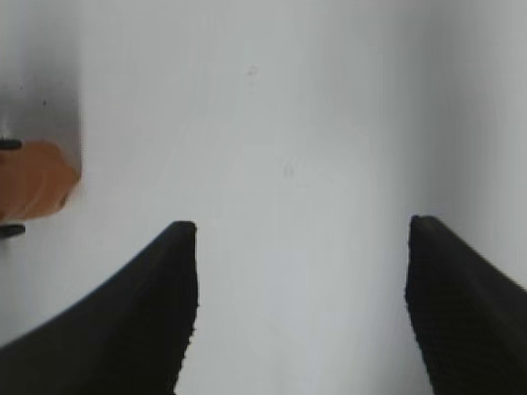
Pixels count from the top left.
Operator: Tell me the along-axis distance from the gripper's tips to the orange bottle at 28,181. [cm] Reply in plain English.
Robot: Something like 21.1cm.
Operator: How far apart sideways are the gripper tips and the orange bottle at 28,181, and in what direction (cm)? Reply in plain English.
Robot: Best guess: 19.2cm to the left.
